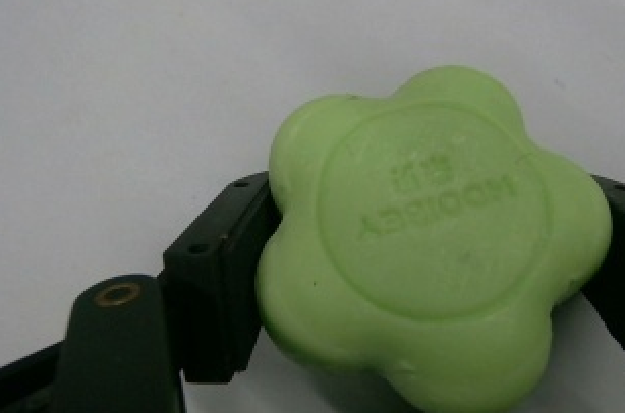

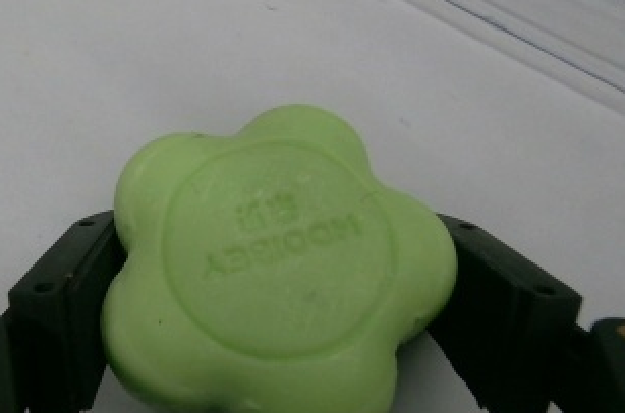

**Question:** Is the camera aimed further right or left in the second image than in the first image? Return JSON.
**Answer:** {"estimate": "right"}

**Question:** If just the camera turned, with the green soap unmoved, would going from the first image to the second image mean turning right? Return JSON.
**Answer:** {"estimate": "yes"}

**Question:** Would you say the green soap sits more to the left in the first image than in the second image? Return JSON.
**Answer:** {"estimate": "no"}

